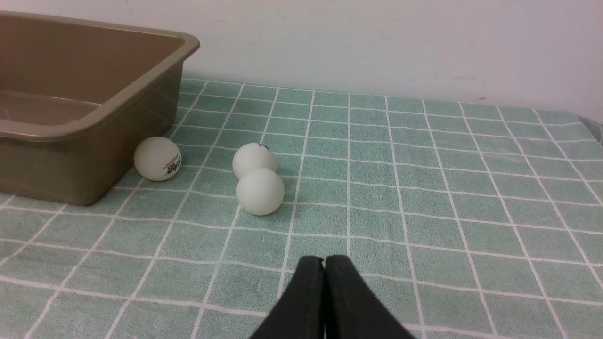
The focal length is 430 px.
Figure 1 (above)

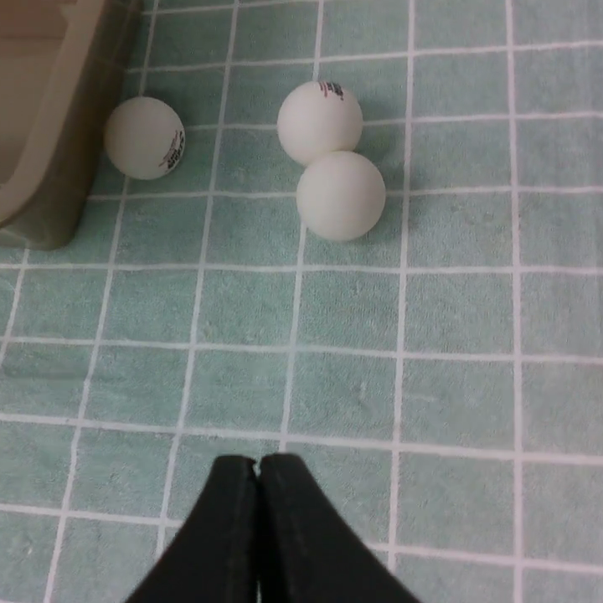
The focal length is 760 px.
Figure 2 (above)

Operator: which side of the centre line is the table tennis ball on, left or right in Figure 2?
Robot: Left.
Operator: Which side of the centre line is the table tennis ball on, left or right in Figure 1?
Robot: Left.
